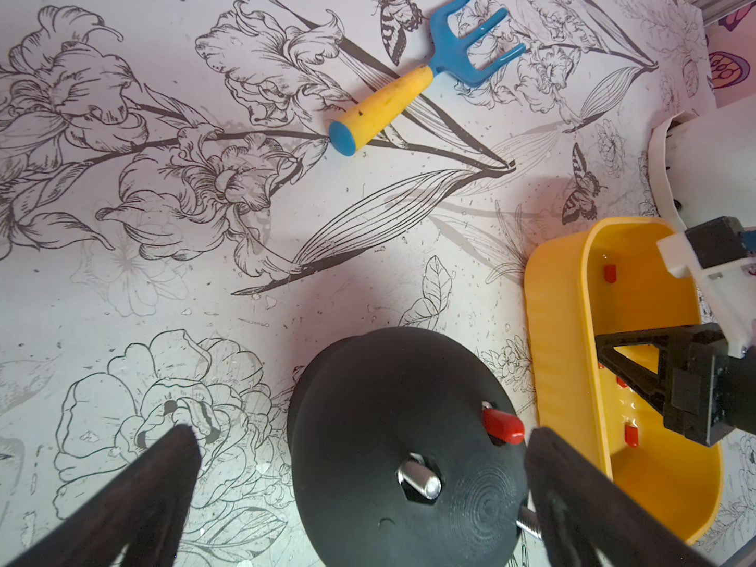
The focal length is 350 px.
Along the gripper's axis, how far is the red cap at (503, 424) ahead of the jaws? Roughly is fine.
~3 centimeters
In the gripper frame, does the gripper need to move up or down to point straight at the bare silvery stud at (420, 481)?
down
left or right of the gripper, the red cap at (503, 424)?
right
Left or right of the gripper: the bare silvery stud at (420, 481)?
right
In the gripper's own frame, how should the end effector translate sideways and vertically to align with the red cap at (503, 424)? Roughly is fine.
6 centimeters to the right and 3 centimeters down
